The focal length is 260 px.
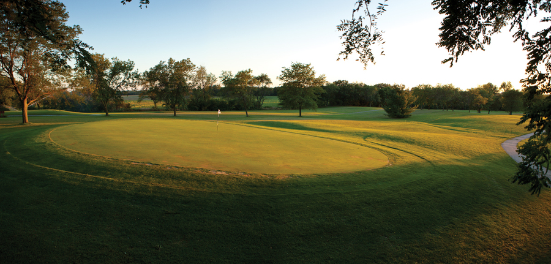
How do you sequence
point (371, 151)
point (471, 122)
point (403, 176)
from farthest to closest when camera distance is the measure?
1. point (471, 122)
2. point (371, 151)
3. point (403, 176)

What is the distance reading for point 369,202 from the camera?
5602 millimetres

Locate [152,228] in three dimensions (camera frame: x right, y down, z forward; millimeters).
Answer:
(-2076, 1617, 4309)

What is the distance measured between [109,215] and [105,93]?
42044 millimetres

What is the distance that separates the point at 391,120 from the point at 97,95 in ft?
151

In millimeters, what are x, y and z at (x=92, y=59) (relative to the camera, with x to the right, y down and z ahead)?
(-4255, -1691, 5941)

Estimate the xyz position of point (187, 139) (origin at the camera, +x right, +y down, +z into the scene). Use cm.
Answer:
(-431, 36, 1256)

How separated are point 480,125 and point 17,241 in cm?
3882

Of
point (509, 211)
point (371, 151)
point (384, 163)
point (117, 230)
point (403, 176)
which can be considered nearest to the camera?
point (117, 230)

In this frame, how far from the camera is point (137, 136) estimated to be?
12.9 m

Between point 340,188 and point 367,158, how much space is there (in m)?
4.65

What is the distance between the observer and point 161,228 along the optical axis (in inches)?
169

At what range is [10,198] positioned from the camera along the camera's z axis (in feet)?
16.8

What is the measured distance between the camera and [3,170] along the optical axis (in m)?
6.76

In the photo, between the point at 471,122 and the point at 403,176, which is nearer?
the point at 403,176

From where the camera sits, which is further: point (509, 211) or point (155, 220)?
point (509, 211)

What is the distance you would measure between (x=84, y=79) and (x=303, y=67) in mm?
33576

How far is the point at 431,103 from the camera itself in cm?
6394

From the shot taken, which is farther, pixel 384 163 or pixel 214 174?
pixel 384 163

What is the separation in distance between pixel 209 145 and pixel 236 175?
4.85 metres

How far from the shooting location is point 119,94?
41.8 meters

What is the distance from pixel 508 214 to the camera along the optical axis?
5.63 meters

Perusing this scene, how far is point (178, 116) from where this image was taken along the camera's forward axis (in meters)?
45.2
